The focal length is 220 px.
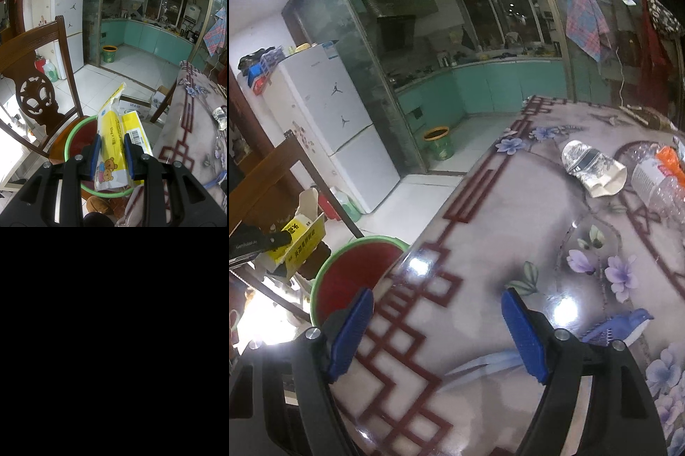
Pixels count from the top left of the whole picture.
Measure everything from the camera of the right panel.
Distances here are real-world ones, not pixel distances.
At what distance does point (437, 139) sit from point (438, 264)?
1.791 meters

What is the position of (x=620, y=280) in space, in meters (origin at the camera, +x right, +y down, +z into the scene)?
(0.171, 0.051, 0.171)

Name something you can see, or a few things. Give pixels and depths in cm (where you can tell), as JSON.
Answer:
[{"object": "red bin", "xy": [353, 277], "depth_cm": 44.6}, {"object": "plastic bottle", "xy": [661, 189]}, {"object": "table", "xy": [506, 217], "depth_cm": 26.8}]

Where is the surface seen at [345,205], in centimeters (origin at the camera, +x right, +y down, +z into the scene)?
(-89.7, -19.1, 156.6)

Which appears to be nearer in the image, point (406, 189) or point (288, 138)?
point (288, 138)

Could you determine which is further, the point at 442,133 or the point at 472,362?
the point at 442,133

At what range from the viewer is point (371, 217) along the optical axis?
167.0 cm

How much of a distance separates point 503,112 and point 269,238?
284.8 cm

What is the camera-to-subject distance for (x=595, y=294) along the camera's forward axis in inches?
6.77

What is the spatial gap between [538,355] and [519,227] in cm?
19.7

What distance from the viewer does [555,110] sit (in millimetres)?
483

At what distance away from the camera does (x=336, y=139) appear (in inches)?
49.64

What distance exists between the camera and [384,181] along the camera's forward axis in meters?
1.748

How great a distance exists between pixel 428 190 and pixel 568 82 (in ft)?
4.204

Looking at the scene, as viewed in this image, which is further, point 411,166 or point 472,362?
point 411,166

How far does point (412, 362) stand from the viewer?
172 mm

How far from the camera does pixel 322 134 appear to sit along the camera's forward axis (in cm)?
115.7

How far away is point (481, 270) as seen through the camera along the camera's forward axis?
0.226m
